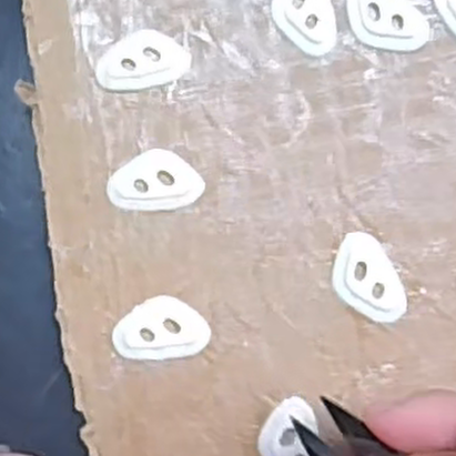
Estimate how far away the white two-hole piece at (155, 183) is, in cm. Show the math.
Endpoints: (107, 183), (205, 183)
Physical size ≈ 2.7 cm
Size in the image = 205 - 107 = 98 px
Focal length ≈ 880 px
Distance from the camera = focal length × physical size / size in the image = 880 × 2.7 / 98 = 24.2 cm
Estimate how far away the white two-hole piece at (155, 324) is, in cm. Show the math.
Endpoints: (111, 331), (211, 331)
Physical size ≈ 2.8 cm
Size in the image = 211 - 111 = 100 px
Distance from the camera = focal length × physical size / size in the image = 880 × 2.8 / 100 = 24.6 cm
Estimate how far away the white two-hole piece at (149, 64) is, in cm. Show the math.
Endpoints: (95, 76), (189, 52)
Physical size ≈ 2.7 cm
Size in the image = √((189 - 95)² + (76 - 52)²) = 97 px
Distance from the camera = focal length × physical size / size in the image = 880 × 2.7 / 97 = 24.5 cm
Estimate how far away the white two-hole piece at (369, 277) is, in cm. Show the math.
Endpoints: (345, 235), (396, 321)
Physical size ≈ 2.8 cm
Size in the image = √((396 - 345)² + (321 - 235)²) = 100 px
Distance from the camera = focal length × physical size / size in the image = 880 × 2.8 / 100 = 24.6 cm
